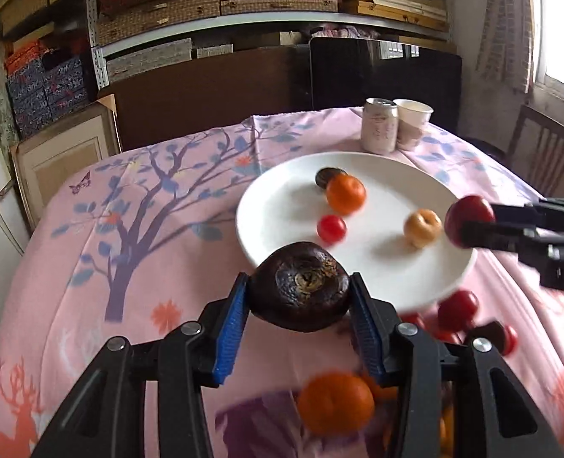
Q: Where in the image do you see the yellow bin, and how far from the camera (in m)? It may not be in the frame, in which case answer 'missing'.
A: missing
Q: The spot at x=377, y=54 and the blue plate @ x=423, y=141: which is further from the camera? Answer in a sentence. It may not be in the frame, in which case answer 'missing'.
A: missing
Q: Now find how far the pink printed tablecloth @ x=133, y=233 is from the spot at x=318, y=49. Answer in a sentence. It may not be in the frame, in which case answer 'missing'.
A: That's roughly 0.998 m.
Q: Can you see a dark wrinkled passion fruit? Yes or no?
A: yes
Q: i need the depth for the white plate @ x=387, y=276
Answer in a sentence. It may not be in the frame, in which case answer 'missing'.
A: Its depth is about 0.223 m.
